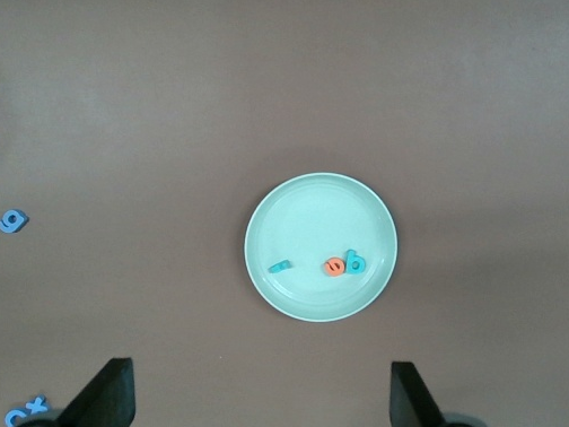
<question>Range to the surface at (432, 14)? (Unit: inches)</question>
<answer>21.5 in.</answer>
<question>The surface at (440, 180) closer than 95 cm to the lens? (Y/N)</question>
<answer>Y.</answer>
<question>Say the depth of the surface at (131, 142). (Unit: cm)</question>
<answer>56.8 cm.</answer>
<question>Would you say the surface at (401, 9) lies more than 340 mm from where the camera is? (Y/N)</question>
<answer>Y.</answer>
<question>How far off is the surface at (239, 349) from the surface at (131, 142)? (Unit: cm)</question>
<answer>31.6 cm.</answer>
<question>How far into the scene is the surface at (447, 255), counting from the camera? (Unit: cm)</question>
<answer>59.5 cm.</answer>
